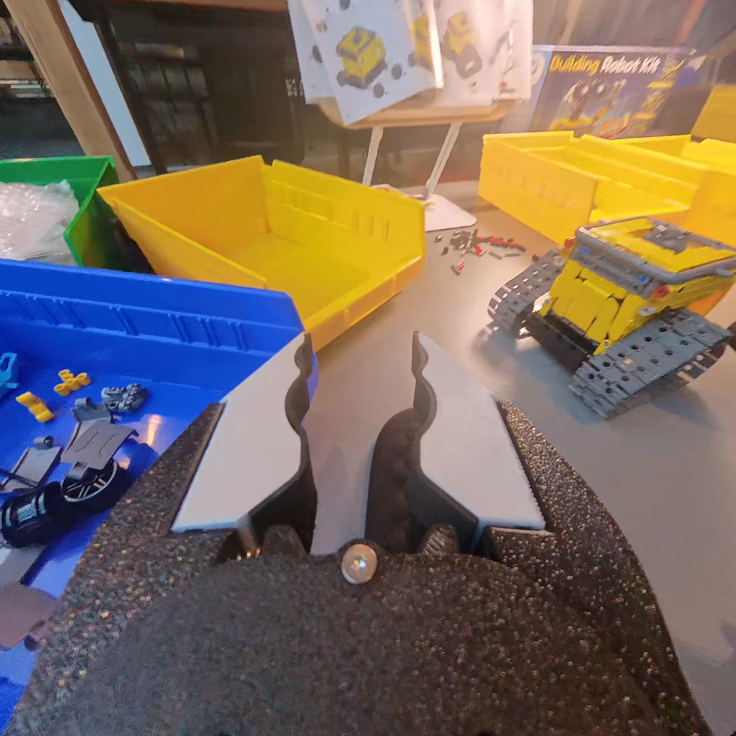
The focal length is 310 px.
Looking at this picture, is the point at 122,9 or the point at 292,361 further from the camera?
the point at 122,9

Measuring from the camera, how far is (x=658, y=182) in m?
0.515

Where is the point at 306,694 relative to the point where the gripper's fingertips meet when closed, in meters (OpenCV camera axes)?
(-0.008, 0.056, -0.114)

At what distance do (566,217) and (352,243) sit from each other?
34.1 centimetres

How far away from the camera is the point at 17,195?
1.084 feet

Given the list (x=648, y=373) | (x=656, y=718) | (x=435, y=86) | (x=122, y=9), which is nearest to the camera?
(x=656, y=718)

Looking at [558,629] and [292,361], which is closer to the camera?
[558,629]

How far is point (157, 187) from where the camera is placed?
36.6 centimetres

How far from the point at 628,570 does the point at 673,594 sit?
0.202 m

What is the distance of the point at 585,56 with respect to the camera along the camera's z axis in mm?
570

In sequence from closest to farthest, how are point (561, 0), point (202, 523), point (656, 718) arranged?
point (656, 718) < point (202, 523) < point (561, 0)

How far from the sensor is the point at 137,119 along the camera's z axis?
4.882ft

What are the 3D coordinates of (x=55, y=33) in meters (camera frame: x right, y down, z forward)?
(-1.532, -1.639, 1.515)

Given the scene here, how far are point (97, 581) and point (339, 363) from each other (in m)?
0.254

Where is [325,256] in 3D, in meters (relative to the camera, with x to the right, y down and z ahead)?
(-0.062, -0.164, 0.452)

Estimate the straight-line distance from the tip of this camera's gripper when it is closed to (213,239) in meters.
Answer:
0.397

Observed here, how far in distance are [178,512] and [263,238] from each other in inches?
19.50

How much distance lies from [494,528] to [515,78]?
654 mm

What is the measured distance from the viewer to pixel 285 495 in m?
0.068

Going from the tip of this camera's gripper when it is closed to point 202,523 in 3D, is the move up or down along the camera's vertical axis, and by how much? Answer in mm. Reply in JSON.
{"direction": "down", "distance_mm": 46}

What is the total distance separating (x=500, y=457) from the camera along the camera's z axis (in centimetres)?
7.6

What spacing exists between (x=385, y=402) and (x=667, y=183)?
62.3 cm

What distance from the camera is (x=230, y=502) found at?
0.065m

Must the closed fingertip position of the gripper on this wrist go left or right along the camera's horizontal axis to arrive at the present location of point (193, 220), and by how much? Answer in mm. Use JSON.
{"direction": "left", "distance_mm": 230}

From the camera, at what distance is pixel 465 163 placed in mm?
705

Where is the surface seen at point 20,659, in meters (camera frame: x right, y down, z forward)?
(-0.169, 0.142, 0.150)

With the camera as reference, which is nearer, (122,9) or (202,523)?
(202,523)
